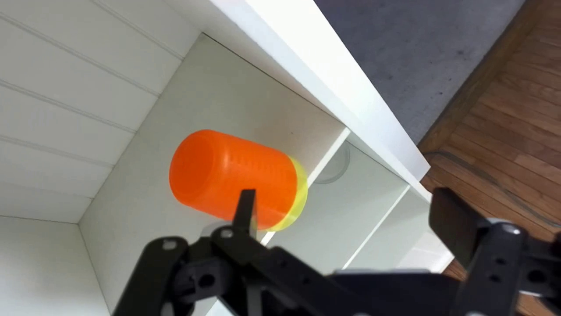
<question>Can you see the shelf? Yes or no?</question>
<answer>Yes.</answer>
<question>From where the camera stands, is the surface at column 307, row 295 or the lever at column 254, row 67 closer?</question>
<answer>Can't see any lever.</answer>
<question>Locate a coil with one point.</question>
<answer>Not in frame.</answer>
